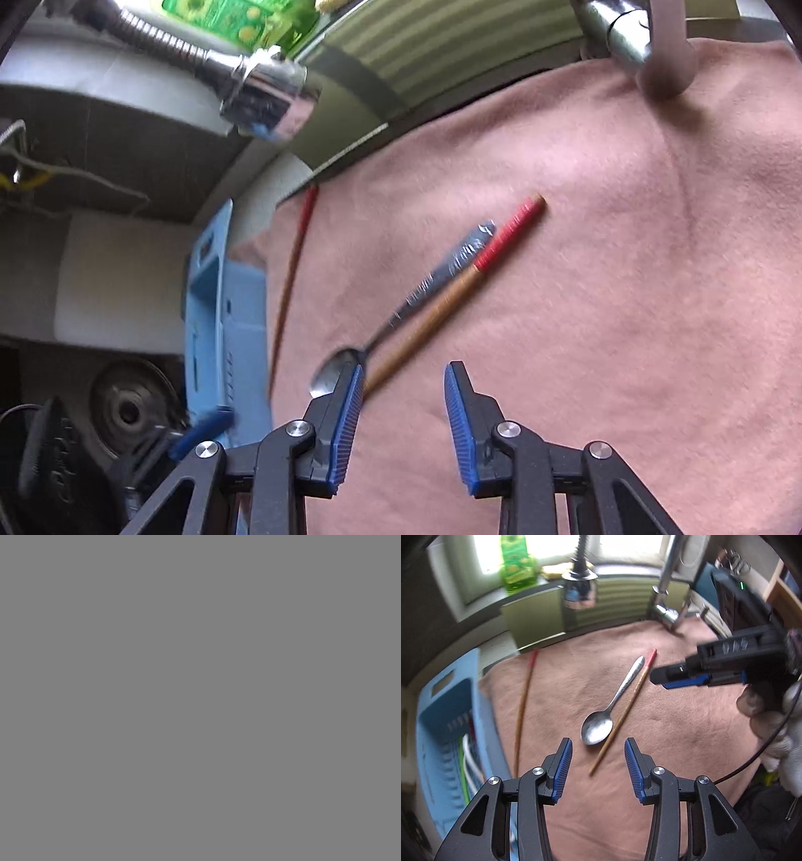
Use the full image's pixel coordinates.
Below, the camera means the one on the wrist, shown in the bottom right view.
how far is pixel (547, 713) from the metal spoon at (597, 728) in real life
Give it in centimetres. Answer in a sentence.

The real-world distance between the metal spoon at (597, 728) and pixel (547, 713) is approximately 6.9 cm.

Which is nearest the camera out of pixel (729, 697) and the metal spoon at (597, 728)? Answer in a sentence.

Of pixel (729, 697) and the metal spoon at (597, 728), the camera is closer to the metal spoon at (597, 728).

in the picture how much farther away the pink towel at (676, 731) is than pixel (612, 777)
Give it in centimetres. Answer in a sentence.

With pixel (612, 777) set to zero depth, the pink towel at (676, 731) sits at 2.7 cm.

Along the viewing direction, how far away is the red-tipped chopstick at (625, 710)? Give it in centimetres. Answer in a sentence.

The camera is separated from the red-tipped chopstick at (625, 710) by 20.1 cm.

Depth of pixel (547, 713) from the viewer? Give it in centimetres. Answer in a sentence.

From the viewpoint of this photo, pixel (547, 713) is 19.9 cm away.

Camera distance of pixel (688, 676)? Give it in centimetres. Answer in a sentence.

The photo places pixel (688, 676) at a depth of 13.2 cm.

